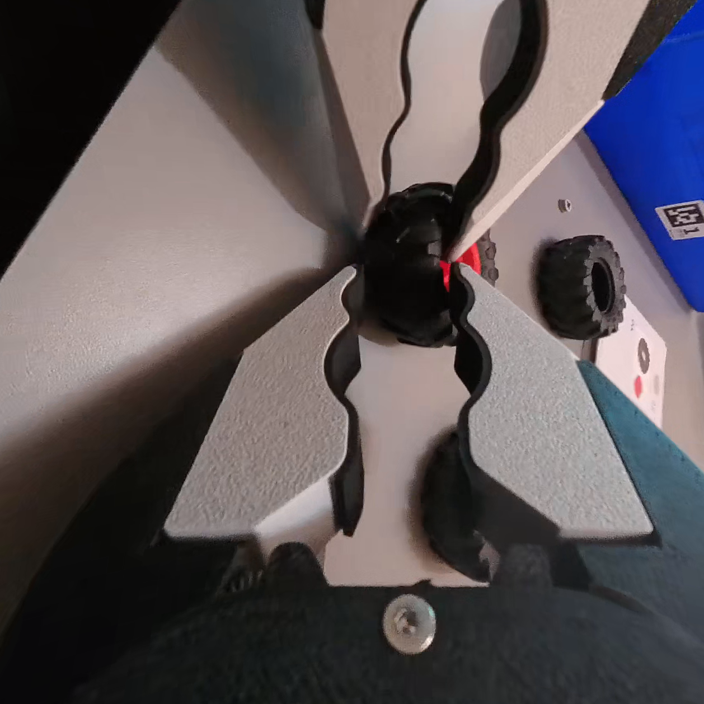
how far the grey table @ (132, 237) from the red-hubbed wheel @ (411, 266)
7.2 centimetres
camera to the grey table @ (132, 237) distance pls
11.6 centimetres
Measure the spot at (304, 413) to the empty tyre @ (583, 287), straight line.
17.7 centimetres
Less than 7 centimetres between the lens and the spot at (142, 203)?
no
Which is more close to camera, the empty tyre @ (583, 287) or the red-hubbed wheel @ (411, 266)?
the red-hubbed wheel
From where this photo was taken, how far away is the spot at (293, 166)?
14.1 centimetres
